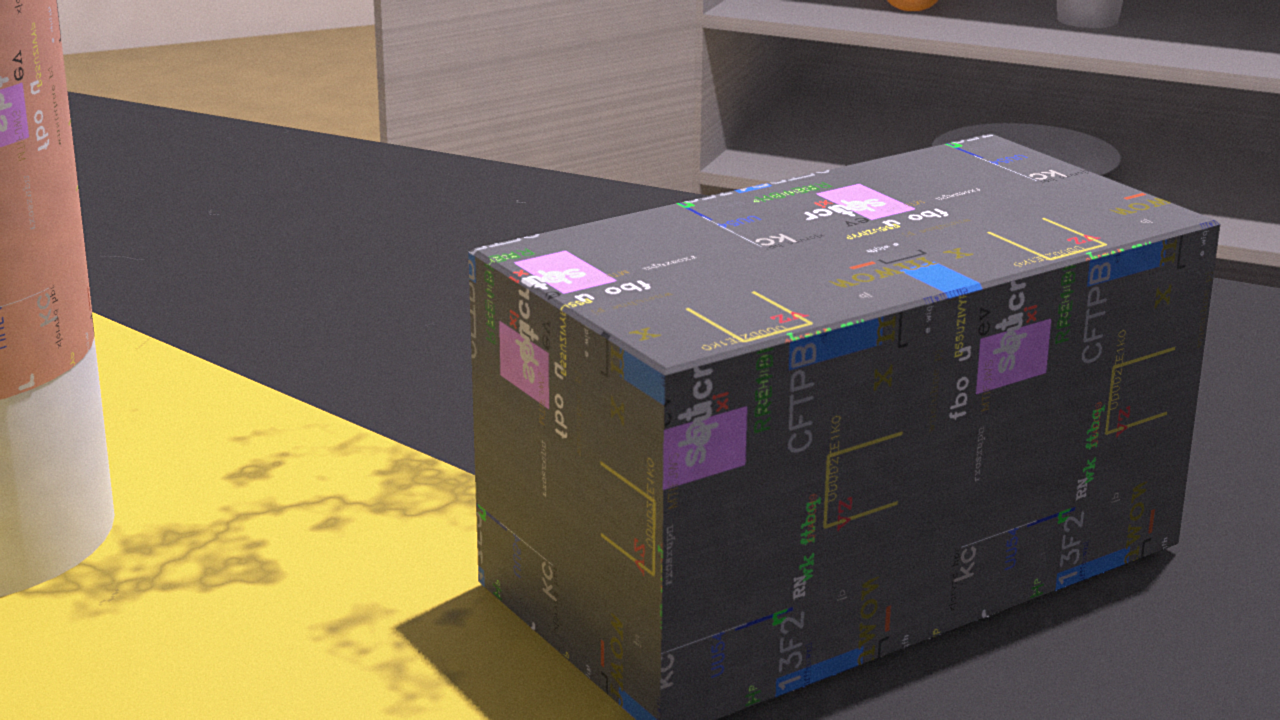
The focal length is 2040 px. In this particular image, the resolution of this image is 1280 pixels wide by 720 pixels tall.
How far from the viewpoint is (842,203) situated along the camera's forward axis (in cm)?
38.6

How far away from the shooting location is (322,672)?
0.36 metres

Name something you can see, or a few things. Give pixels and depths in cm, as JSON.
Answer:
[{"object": "box", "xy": [830, 415], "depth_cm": 33.9}]

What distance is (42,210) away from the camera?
37.0 cm

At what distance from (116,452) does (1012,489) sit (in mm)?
194

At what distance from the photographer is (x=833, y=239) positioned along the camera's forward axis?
368 millimetres

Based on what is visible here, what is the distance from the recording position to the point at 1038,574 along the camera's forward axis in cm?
38.5

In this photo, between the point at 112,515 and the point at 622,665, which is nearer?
the point at 622,665

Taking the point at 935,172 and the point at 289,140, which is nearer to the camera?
the point at 935,172

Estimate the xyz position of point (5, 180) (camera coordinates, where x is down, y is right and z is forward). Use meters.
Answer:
(-0.032, -0.112, 0.360)

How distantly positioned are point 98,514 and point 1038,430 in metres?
0.18

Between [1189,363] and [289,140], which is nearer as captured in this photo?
[1189,363]

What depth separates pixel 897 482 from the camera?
354 mm

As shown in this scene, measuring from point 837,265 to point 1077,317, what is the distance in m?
0.05

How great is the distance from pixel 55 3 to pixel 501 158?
5.118 feet

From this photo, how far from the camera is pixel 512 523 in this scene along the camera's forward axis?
0.37 meters

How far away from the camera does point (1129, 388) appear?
0.38 metres

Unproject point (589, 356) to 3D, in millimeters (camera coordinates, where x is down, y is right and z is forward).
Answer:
(-1, -8, 335)
